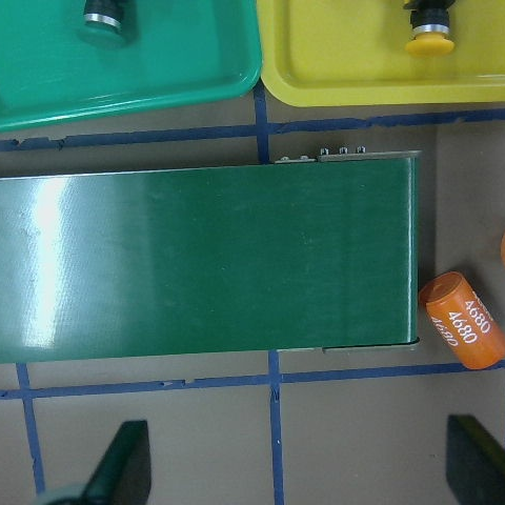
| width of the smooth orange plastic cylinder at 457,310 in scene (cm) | 4.4 |
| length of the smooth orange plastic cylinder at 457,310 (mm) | 90 |
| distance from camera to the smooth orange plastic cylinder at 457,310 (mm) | 423 |
